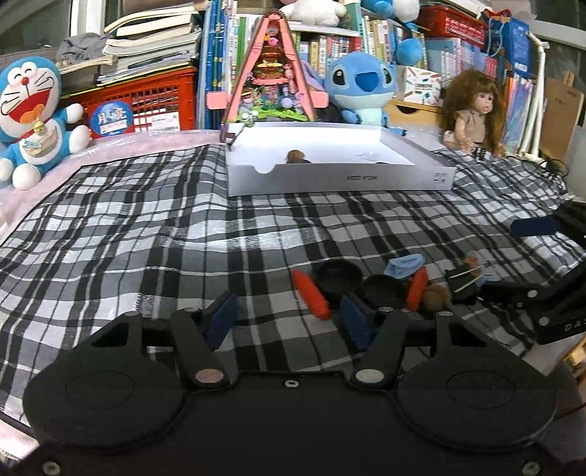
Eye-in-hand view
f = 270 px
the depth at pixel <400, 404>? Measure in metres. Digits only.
0.047
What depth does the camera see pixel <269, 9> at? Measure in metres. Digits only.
0.622
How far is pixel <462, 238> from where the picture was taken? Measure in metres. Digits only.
0.235
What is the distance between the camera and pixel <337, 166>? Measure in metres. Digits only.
0.280
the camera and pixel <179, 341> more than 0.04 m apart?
Yes.
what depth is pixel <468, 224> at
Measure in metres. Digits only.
0.261
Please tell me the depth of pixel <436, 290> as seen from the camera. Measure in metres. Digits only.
0.162
